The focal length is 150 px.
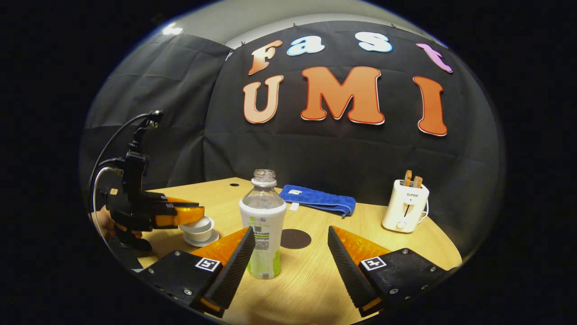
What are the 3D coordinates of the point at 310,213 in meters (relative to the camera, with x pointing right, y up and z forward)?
(0.070, -0.177, 0.455)

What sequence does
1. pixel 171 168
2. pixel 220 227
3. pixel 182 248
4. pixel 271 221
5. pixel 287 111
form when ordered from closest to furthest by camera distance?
pixel 271 221, pixel 182 248, pixel 220 227, pixel 287 111, pixel 171 168

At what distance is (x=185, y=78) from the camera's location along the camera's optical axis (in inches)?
25.48

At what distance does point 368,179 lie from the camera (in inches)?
19.25

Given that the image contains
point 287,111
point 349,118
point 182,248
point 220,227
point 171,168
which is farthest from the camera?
point 171,168

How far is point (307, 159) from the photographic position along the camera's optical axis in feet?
1.942

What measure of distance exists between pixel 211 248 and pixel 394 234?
43.7cm

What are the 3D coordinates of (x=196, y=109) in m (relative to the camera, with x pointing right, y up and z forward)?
(-0.651, 0.446, 0.777)

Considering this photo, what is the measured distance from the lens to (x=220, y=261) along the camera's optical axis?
0.240 ft

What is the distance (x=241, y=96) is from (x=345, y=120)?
61.4 centimetres

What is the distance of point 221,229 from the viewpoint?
1.004 ft

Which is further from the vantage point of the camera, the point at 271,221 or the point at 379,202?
the point at 379,202

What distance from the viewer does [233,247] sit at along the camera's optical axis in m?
0.097

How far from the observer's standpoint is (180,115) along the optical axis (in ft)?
2.342

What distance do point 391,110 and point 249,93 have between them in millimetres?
709

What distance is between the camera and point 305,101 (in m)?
0.545

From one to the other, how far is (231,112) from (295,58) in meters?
0.513

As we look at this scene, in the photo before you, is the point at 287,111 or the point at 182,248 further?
the point at 287,111

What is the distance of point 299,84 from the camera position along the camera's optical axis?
1.795ft

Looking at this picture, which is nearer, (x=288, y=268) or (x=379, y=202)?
(x=288, y=268)

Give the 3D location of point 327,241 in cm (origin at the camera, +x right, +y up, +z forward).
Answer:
(9.0, -20.5, 29.9)

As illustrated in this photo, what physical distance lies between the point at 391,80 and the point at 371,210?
579mm

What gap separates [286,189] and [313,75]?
58.0 centimetres
